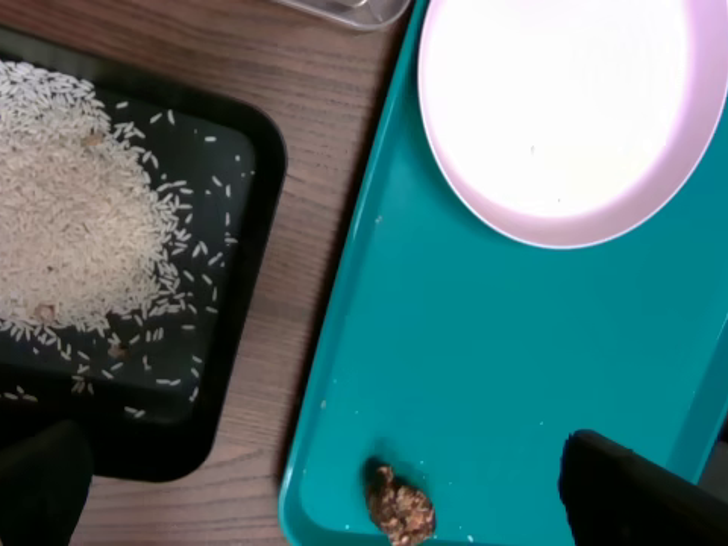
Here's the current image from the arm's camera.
Can you tell if the point at (426,496) is more than 20 centimetres away from the camera?
yep
What is the depth value of the point at (382,61)? Round it. Write numbers in words.
twenty-six centimetres
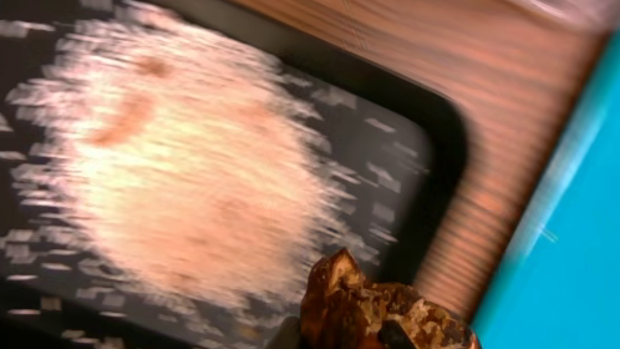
Can you tell if the point at (492,20) is more than 40 centimetres away from the camera?
nope
What is the depth value of the point at (550,20)? Round it. Write numbers in words.
eighteen centimetres
